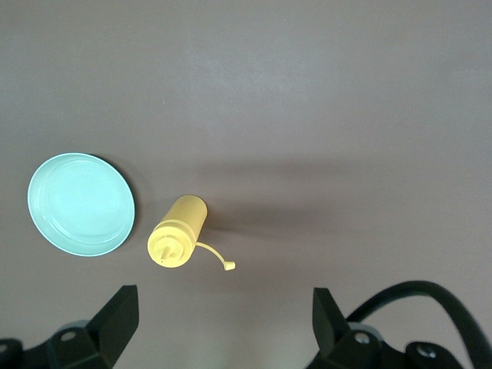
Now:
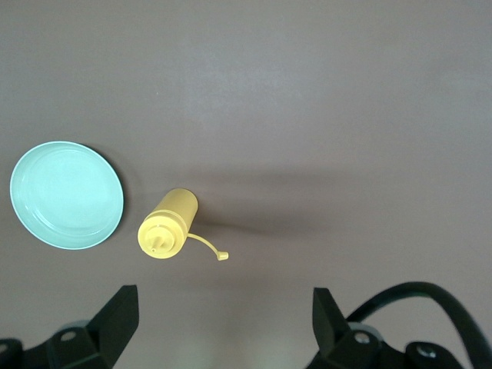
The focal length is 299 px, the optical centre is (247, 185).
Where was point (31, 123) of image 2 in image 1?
[45, 136]
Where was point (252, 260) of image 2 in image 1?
[262, 264]
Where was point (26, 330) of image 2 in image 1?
[49, 332]
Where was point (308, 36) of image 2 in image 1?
[312, 39]
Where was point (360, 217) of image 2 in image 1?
[370, 219]
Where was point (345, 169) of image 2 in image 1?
[353, 171]
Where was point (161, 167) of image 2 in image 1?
[170, 175]
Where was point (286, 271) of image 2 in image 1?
[296, 274]
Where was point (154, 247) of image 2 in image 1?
[163, 258]
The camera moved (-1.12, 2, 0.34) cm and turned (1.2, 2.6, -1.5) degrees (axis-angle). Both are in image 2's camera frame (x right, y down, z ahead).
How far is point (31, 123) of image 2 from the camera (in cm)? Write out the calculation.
In image 1: (45, 136)
Lens distortion: small
Without the rotation = (45, 136) rotated by (-1.2, -2.6, 1.5) degrees = (27, 135)
Parallax in y = 135 - 123 = 12 px
Pixels from centre = 135 - 185 = -50 px
Depth = (focal length * move down - pixels from centre * move ahead) / parallax = (299 * 2 - (-50) * 0.34) / 12 = (598 - (-17)) / 12 = 615 / 12 = 51.2 cm
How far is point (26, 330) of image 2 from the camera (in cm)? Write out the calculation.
In image 1: (49, 332)
Lens distortion: small
Without the rotation = (49, 332) rotated by (-1.2, -2.6, 1.5) degrees = (22, 339)
Parallax in y = 339 - 330 = 9 px, too small to triangulate
Depth by eye: about 61.0 cm
